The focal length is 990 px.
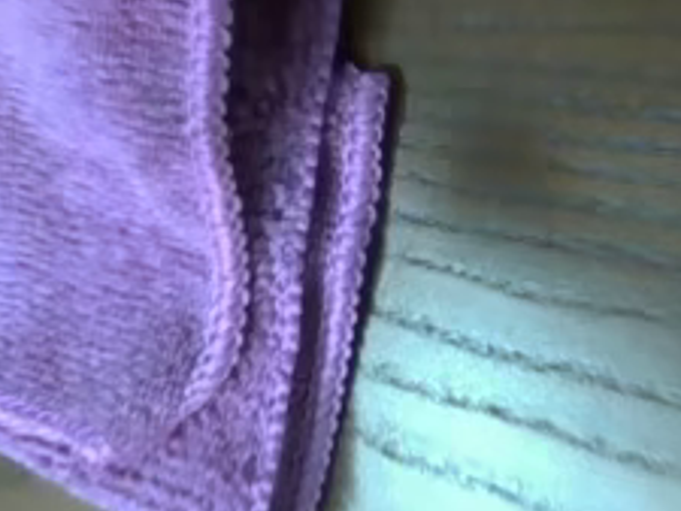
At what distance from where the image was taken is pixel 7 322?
6.00 inches

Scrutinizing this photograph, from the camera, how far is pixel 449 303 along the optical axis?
0.133 meters

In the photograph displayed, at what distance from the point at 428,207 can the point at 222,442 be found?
44 mm

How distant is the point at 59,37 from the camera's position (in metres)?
0.126

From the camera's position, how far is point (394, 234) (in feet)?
0.440

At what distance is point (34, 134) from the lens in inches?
5.47

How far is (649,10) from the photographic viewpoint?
0.114 metres

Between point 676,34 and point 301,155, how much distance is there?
0.148ft

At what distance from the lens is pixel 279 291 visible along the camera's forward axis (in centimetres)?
13.3

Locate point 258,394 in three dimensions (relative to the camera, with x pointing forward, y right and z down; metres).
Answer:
(0.137, -0.012, 0.019)

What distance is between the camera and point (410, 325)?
0.447ft

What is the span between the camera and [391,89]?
0.427 feet

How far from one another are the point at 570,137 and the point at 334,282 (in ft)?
0.116

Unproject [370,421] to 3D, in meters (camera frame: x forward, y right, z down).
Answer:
(0.142, 0.004, 0.023)

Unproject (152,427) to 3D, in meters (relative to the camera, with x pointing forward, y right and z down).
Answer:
(0.141, -0.028, 0.025)

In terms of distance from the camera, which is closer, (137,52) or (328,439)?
(137,52)

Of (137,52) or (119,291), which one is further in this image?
(119,291)

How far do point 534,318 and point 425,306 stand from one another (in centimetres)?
1.4

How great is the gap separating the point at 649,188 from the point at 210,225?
52 millimetres

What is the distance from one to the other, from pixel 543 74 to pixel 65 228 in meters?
0.070
